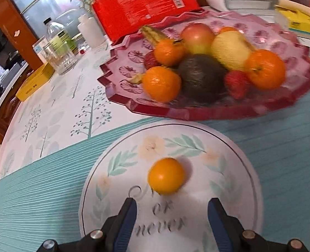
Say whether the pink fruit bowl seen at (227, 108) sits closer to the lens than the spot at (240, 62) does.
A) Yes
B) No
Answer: A) Yes
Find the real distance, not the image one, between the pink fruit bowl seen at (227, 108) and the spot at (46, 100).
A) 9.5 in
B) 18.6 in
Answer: B) 18.6 in
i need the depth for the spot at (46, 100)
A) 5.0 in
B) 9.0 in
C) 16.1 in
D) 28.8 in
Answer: C) 16.1 in
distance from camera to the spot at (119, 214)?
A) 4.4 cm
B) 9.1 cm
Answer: B) 9.1 cm
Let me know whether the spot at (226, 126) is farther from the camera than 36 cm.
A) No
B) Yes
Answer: A) No
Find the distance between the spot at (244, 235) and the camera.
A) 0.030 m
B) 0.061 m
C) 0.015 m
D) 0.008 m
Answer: B) 0.061 m
